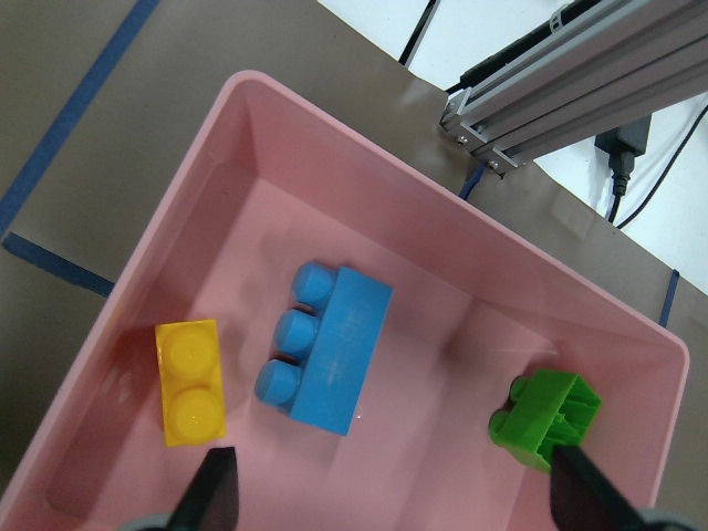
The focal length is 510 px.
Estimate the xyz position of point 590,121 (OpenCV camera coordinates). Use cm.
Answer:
(14.1, -8.9, 31.1)

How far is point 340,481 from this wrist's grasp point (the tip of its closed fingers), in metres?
0.20

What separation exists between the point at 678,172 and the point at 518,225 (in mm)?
316

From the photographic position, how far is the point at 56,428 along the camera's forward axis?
0.661 ft

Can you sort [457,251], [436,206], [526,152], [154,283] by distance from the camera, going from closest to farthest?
[436,206] → [154,283] → [457,251] → [526,152]

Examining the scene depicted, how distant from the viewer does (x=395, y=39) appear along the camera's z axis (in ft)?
1.49

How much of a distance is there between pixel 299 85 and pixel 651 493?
13.50 inches

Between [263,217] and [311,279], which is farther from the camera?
[263,217]

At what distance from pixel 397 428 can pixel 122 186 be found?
23.6 centimetres

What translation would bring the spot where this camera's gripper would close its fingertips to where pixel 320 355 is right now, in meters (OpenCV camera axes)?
(-0.034, -0.006, 0.142)

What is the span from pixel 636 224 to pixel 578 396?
0.29 meters

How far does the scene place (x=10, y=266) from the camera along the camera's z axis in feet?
0.91

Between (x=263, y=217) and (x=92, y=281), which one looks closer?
(x=92, y=281)

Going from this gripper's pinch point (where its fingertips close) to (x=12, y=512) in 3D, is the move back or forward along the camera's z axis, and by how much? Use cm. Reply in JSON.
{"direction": "forward", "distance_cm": 2.4}

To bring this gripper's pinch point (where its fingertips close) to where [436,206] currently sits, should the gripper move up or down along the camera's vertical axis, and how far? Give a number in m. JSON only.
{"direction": "up", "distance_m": 0.091}

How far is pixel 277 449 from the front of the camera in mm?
322

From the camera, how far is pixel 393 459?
35.3 centimetres

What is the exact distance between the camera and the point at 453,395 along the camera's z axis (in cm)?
37.5

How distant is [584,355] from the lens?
398 mm

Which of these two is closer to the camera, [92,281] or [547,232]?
[92,281]

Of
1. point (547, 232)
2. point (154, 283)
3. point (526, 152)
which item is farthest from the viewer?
point (547, 232)

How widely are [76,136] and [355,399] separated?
0.732ft

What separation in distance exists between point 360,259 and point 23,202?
0.661 feet

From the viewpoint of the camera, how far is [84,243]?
29.1 cm

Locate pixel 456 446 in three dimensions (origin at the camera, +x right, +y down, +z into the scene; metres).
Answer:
(0.072, 0.130, 0.373)

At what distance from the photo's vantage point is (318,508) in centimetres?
33.0

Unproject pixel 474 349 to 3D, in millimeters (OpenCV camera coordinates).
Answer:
(88, 61, 385)
